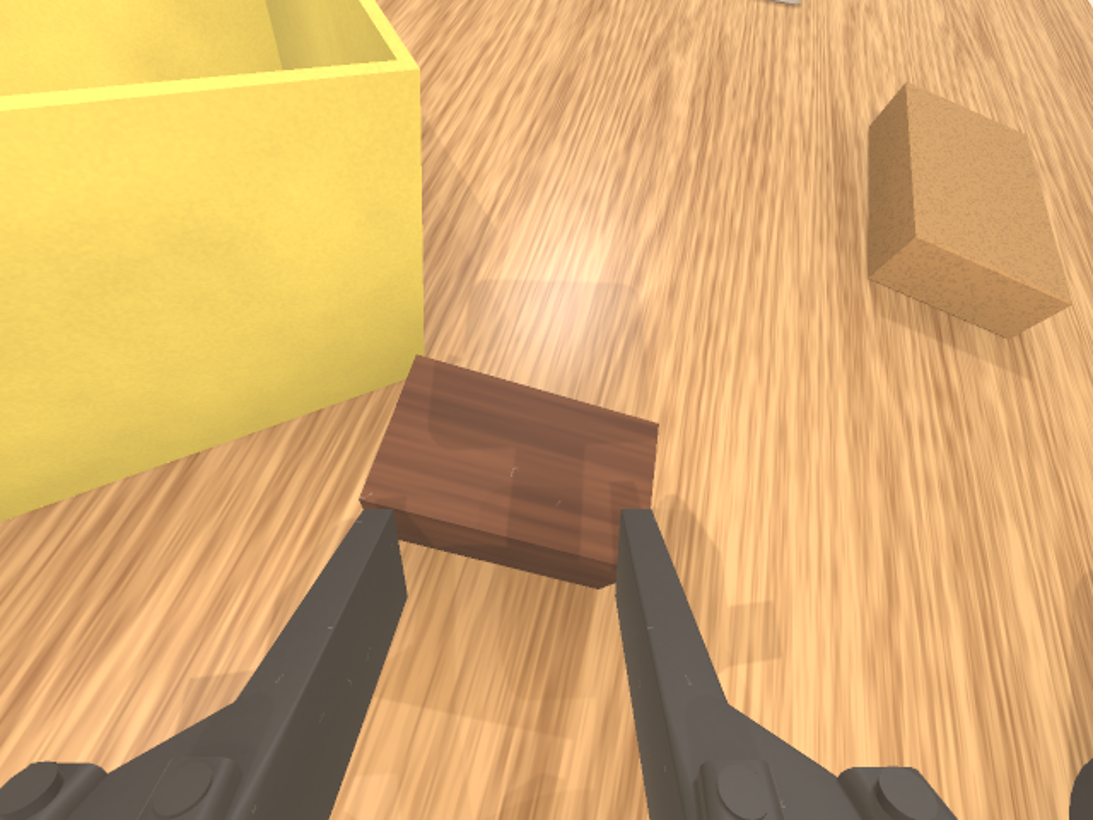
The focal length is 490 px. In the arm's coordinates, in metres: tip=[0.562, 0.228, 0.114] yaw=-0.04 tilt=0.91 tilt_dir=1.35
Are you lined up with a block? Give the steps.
Block: at (511, 474)
Where the gripper would land if lowered straight down: (489, 580)
Offset right in the image ≈ 0.000 m
Offset up in the image ≈ 0.018 m
Image right, in the arm's axes = (cos(yaw), sin(yaw)) = (cos(-0.04), sin(-0.04)) = (0.999, -0.040)
Image up, in the arm's axes = (-sin(yaw), cos(yaw)) = (0.040, 0.999)
Move = offset right × image right + offset up × image up = 0.000 × (0.999, -0.040) + 0.018 × (0.040, 0.999) = (0.001, 0.018) m
Target = tip + move = (0.562, 0.228) + (0.001, 0.018) = (0.563, 0.246) m
Length of the move = √(0.001² + 0.018²) = 0.018 m
Lined up (within 0.02 m)? 0.018 < 0.02, so yes
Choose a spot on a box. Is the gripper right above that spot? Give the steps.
Box: at (960, 216)
Where the gripper would land if lowered straight down: (489, 580)
Offset right in the image ≈ 0.186 m
Offset up in the image ≈ 0.147 m
Image right, in the arm's axes = (cos(yaw), sin(yaw)) = (cos(-0.04), sin(-0.04)) = (0.999, -0.040)
Image up, in the arm's axes = (-sin(yaw), cos(yaw)) = (0.040, 0.999)
Move = offset right × image right + offset up × image up = 0.186 × (0.999, -0.040) + 0.147 × (0.040, 0.999) = (0.192, 0.139) m
Target = tip + move = (0.562, 0.228) + (0.192, 0.139) = (0.754, 0.367) m
Length of the move = √(0.192² + 0.139²) = 0.237 m
Lined up (within 0.02 m)? 0.237 ≥ 0.02, so no
